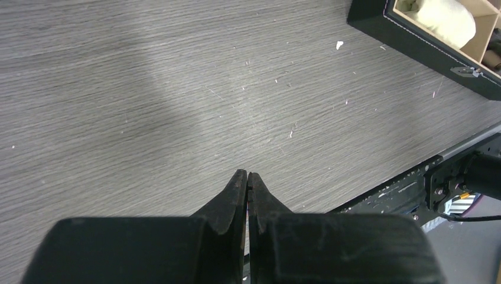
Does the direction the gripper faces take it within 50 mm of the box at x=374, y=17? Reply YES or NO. NO
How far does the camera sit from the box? Maybe 231 mm.
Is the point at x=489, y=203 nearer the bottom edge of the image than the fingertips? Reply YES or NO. YES.
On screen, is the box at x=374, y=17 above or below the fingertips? In the image, the box at x=374, y=17 is above the fingertips.
